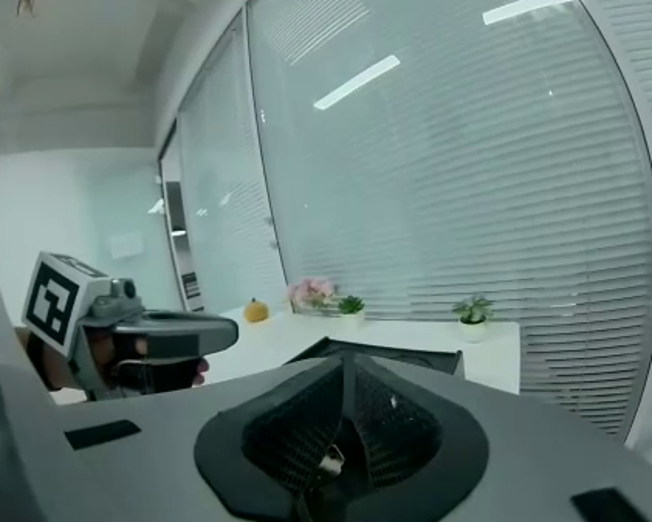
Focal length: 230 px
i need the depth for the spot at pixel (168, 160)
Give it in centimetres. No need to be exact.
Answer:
223
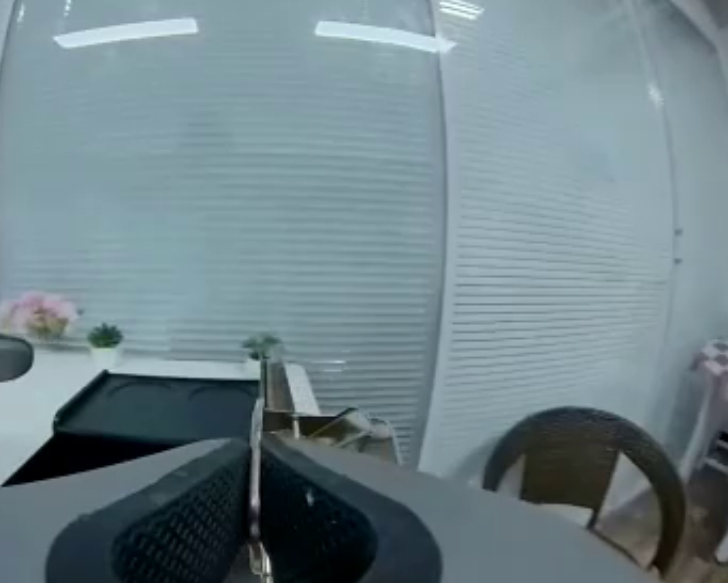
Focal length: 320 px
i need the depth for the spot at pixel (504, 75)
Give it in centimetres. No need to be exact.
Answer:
77
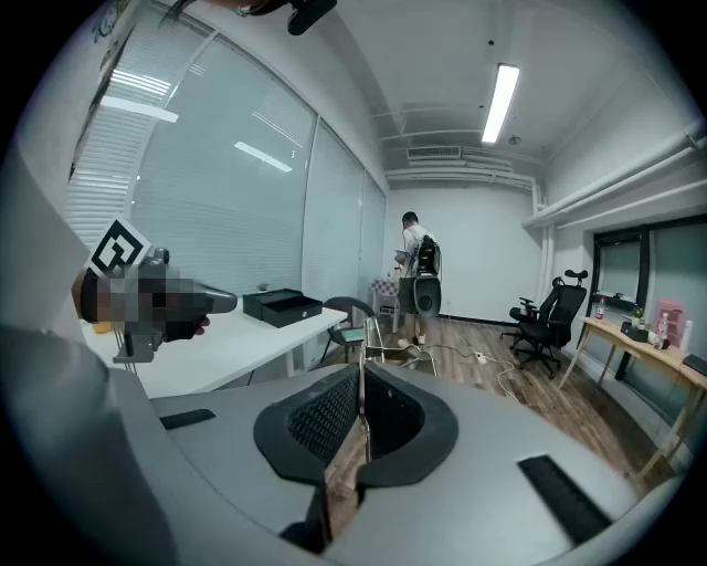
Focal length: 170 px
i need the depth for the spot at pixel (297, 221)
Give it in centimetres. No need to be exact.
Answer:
120
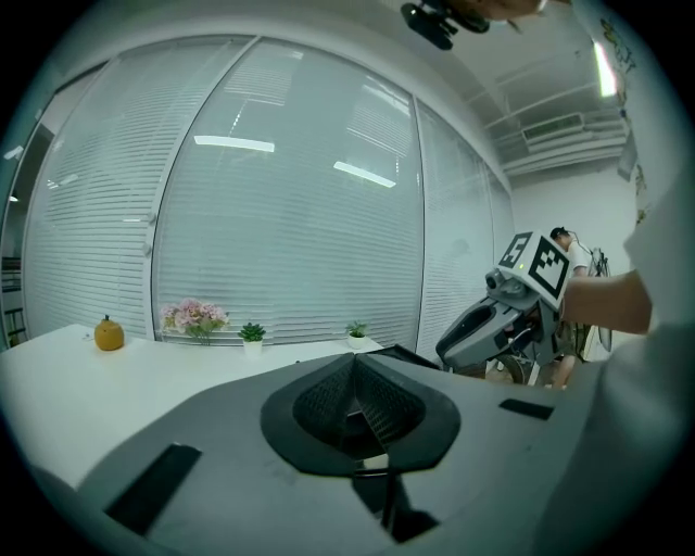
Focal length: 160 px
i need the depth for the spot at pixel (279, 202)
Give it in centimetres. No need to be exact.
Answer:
48
